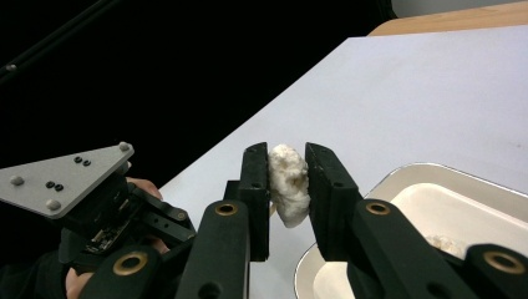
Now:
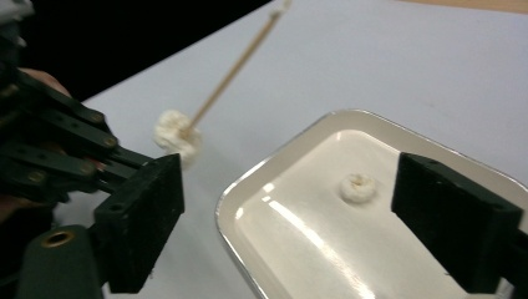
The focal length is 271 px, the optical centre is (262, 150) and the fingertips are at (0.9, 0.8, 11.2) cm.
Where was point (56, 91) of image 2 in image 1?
[152, 196]
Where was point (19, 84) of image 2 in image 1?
[130, 196]
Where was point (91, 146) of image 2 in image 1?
[179, 242]
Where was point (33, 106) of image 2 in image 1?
[138, 212]
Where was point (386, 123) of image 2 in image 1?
[460, 176]
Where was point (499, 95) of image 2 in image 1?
out of view
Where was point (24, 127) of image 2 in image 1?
[133, 229]
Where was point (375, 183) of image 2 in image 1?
[458, 247]
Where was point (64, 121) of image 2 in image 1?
[159, 222]
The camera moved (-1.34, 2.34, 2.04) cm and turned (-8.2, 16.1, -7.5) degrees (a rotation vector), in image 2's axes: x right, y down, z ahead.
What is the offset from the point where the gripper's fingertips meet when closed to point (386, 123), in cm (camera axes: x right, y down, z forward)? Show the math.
Match in image 1: (460, 176)
Lens distortion: small
Corrected for the turn = (460, 176) rotated by (8.2, -16.1, 7.5) degrees = (358, 153)
Disparity in y = 153 - 123 = 30 px
Pixels from centre = 153 - 150 = 3 px
Depth = (focal length × move down - pixels from centre × move ahead) / disparity = (271 × 2.34 - 3 × 2.04) / 30 = (634.14 - 6.12) / 30 = 628.02 / 30 = 20.9 cm
Right of the camera = (x - centre x) × depth / focal length = (386 - 262) × 20.9 / 271 = 9.6 cm
Down from the camera = (y - centre y) × depth / focal length = (123 - 150) × 20.9 / 271 = -2.1 cm
Offset = (right, down, depth) - fingertips = (9.6, -2.1, 20.9) - (0.9, 0.8, 11.2) = (8.7, -2.9, 9.7) cm
If I closed now, would that point be between the fingertips? no
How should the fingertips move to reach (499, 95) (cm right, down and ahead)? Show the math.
Match in image 1: out of view, so can't triangulate
Depth ≈ 21.9 cm
Right of the camera ≈ 19.4 cm
Down from the camera ≈ -4.5 cm
Offset = (right, down, depth) - fingertips = (19.4, -4.5, 21.9) - (0.9, 0.8, 11.2) = (18.5, -5.3, 10.7) cm
If I closed now, would that point be between the fingertips? no
